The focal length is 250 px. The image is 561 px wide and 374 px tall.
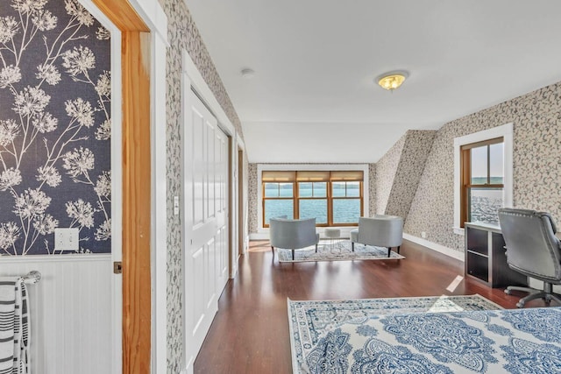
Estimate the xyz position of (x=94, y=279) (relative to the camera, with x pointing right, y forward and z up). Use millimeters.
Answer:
(-912, 1209, -455)

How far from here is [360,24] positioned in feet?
5.65

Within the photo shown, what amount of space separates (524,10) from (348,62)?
3.82ft

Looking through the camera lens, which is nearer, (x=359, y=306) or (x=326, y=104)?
(x=359, y=306)

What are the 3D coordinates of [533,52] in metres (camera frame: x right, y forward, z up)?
(2.17, 2.12, 1.15)

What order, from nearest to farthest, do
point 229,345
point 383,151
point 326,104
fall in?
point 229,345 < point 326,104 < point 383,151

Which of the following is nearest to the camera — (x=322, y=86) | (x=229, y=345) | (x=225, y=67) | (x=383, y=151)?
(x=229, y=345)

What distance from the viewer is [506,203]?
3457 millimetres

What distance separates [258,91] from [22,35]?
2.08 m

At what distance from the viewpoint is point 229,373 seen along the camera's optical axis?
1.67 meters

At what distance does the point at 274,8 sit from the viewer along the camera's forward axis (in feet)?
5.11

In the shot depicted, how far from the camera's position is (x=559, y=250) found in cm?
228

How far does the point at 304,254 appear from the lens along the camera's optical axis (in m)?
4.56

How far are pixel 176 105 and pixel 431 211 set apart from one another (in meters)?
5.22

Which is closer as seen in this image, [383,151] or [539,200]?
[539,200]

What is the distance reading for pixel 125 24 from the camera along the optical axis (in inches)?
41.5

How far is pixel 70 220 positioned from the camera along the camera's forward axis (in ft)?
3.95

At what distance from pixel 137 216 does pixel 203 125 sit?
112 centimetres

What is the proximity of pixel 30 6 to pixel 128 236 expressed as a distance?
4.05ft

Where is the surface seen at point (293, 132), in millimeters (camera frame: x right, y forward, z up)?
(256, 4973, 1094)

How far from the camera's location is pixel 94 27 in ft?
3.98

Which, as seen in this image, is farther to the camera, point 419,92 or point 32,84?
point 419,92

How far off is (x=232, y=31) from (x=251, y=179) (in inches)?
173
